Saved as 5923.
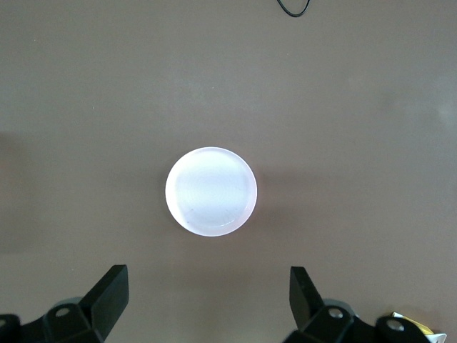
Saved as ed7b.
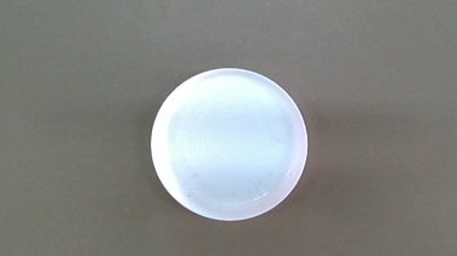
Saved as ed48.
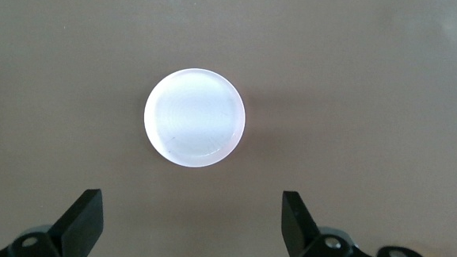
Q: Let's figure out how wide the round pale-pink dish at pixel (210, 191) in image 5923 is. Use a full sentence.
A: The width of the round pale-pink dish at pixel (210, 191) in image 5923 is 0.184 m.
